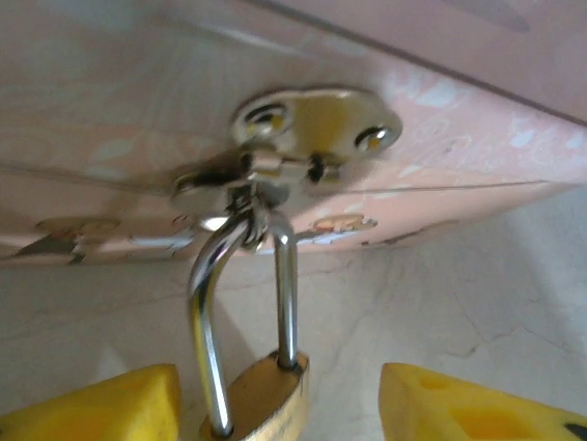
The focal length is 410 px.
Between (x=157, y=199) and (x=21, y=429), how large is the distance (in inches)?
1.67

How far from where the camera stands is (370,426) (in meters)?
0.130

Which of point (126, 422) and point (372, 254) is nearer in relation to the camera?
point (126, 422)

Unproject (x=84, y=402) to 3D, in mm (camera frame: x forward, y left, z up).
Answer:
(70, 37, -32)

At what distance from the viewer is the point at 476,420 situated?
0.236 ft

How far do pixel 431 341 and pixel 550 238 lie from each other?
0.146 metres

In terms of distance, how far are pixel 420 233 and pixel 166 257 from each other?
86 millimetres

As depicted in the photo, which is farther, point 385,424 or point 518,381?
point 518,381

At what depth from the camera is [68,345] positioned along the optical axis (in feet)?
0.293

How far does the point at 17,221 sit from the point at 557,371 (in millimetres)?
242

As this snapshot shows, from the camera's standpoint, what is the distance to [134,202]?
0.062m

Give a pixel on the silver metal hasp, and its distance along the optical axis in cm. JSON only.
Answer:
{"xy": [308, 128], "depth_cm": 4.7}

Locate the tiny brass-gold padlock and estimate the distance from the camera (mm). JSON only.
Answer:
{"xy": [256, 410], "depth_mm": 85}

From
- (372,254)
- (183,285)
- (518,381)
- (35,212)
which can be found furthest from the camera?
(518,381)

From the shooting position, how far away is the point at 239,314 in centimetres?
11.7

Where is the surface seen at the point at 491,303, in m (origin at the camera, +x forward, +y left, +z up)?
(0.194, -0.093, -0.039)

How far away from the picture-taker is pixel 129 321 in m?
0.099

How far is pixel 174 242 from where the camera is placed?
9.0cm

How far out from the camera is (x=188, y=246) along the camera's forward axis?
98 mm
